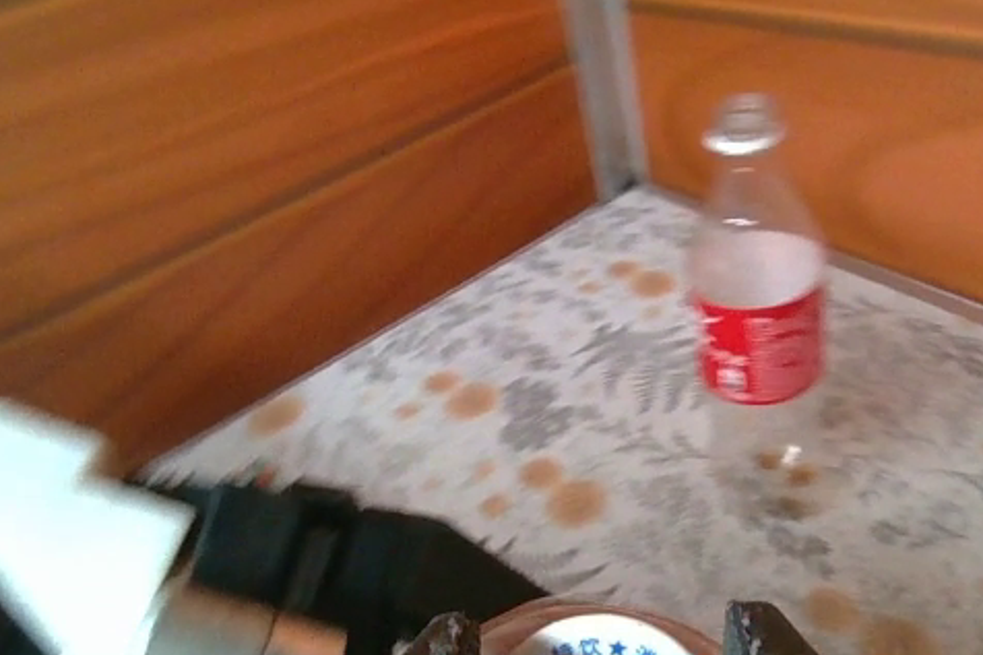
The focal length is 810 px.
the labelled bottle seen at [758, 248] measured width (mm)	65
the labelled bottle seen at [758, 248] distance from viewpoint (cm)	38
